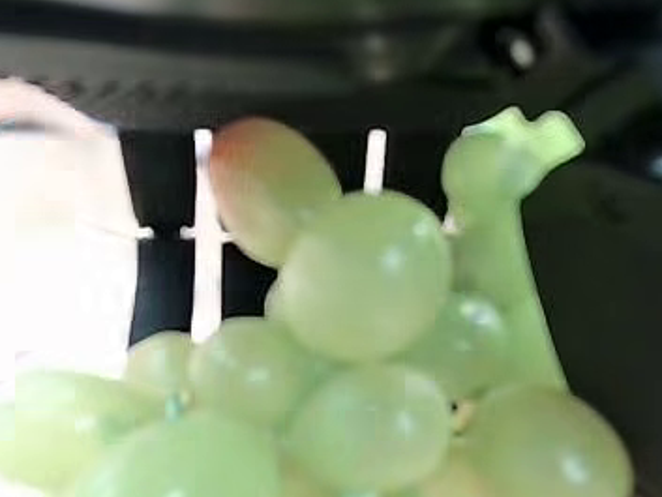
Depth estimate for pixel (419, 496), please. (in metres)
about 0.078 metres
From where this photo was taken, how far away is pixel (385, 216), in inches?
about 3.0 inches
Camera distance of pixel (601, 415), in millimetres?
about 76 millimetres
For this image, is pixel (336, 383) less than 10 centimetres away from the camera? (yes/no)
yes
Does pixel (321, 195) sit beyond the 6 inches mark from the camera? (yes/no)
no
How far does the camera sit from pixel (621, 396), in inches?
about 2.9 inches
